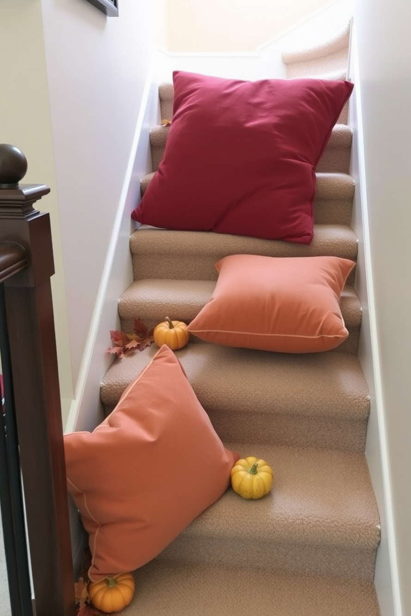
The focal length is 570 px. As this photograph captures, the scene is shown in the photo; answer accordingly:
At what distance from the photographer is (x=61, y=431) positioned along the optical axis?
129 cm

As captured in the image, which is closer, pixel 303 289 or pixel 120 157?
pixel 303 289

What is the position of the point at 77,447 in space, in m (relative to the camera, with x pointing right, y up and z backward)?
(-0.32, -0.34, -1.41)

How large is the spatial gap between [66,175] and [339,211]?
1.19m

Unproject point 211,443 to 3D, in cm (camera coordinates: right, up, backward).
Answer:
(2, -37, -155)

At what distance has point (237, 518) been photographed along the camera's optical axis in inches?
60.3

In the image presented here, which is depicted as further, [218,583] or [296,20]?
[296,20]

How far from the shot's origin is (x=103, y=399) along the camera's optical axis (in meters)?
1.83

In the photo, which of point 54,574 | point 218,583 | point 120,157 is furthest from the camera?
point 120,157

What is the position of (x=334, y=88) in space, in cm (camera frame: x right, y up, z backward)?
(51, 86, -220)

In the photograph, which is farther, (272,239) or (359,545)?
(272,239)

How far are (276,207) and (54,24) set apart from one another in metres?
0.97

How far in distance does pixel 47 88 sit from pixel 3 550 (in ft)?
4.31

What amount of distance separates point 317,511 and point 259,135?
1.34m

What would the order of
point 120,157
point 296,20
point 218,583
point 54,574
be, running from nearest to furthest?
1. point 54,574
2. point 218,583
3. point 120,157
4. point 296,20

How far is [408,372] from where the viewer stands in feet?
4.23

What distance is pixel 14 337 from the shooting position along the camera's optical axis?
3.72 ft

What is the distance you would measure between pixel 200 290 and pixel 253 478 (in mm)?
768

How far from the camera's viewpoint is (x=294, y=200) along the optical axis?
81.7 inches

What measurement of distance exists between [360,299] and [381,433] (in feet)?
1.93

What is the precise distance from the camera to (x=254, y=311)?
1.72m

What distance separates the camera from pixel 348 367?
1867mm

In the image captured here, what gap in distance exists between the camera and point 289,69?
3.07 metres
